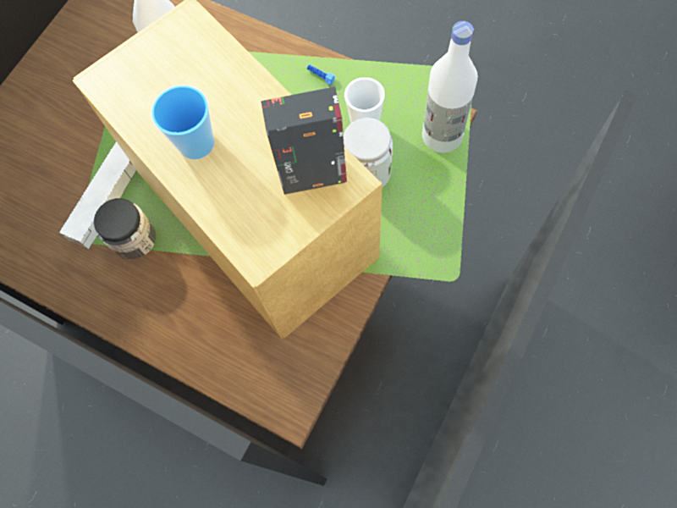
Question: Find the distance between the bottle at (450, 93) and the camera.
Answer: 107 centimetres.

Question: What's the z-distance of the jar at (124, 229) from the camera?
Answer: 112 centimetres.

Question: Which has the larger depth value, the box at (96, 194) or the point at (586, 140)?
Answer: The point at (586, 140).

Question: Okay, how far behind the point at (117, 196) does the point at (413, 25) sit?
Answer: 102 centimetres.

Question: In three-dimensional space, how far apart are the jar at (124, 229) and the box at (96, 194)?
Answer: 13 centimetres.

